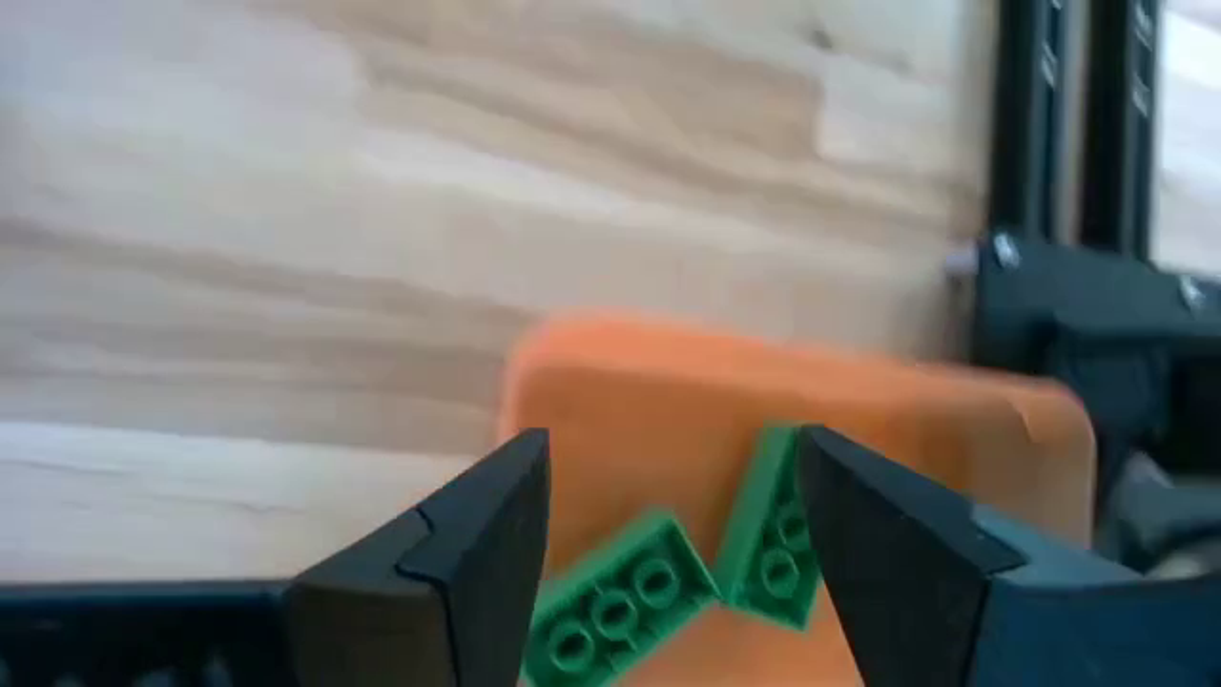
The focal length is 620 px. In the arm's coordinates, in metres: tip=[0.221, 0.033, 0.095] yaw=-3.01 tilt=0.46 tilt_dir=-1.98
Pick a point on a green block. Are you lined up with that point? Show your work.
Green block: pixel (630, 594)
Where the gripper would land: (572, 409)
Error right in the image: about 0.013 m
Error up in the image: about -0.055 m
Image right, in the arm's axes = (cos(yaw), sin(yaw)) = (cos(-3.01), sin(-3.01)) = (-0.991, -0.131)
Image up, in the arm's axes = (-sin(yaw), cos(yaw)) = (0.131, -0.991)
Move = error right * image right + error up * image up = 0.013 * (-0.991, -0.131) + (-0.055) * (0.131, -0.991) = (-0.020, 0.053) m
New position = tip + move = (0.221, 0.033) + (-0.020, 0.053) = (0.201, 0.086) m
Length of the move = sqrt((-0.020)^2 + 0.053^2) = 0.057 m
Lined up (within 0.02 m)? 0.057 >= 0.02, so no
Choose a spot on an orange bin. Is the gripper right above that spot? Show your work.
Orange bin: pixel (943, 418)
Where the gripper would land: (572, 409)
Error right in the image: about 0.147 m
Error up in the image: about -0.006 m
Image right, in the arm's axes = (cos(yaw), sin(yaw)) = (cos(-3.01), sin(-3.01)) = (-0.991, -0.131)
Image up, in the arm's axes = (-sin(yaw), cos(yaw)) = (0.131, -0.991)
Move = error right * image right + error up * image up = 0.147 * (-0.991, -0.131) + (-0.006) * (0.131, -0.991) = (-0.146, -0.013) m
New position = tip + move = (0.221, 0.033) + (-0.146, -0.013) = (0.075, 0.020) m
Length of the move = sqrt((-0.146)^2 + (-0.013)^2) = 0.147 m
Lined up (within 0.02 m)? 0.147 >= 0.02, so no
